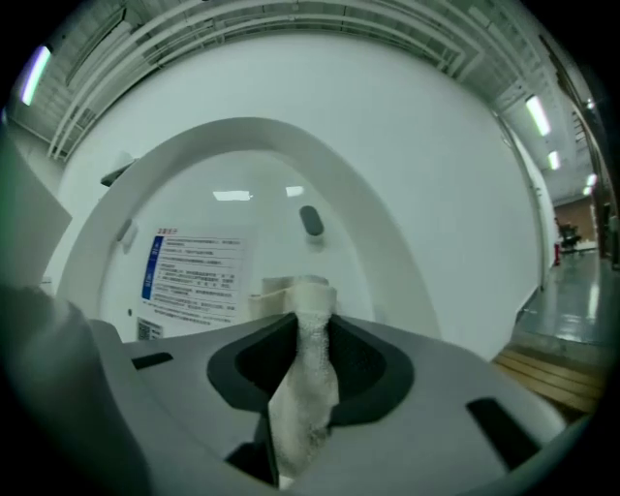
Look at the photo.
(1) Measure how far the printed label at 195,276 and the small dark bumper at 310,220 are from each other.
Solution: 0.134 m
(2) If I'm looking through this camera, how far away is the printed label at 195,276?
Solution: 0.128 m
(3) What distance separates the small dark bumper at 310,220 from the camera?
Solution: 0.144 m
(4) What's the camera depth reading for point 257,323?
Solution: 0.086 m
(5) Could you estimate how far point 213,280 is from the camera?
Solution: 0.130 m
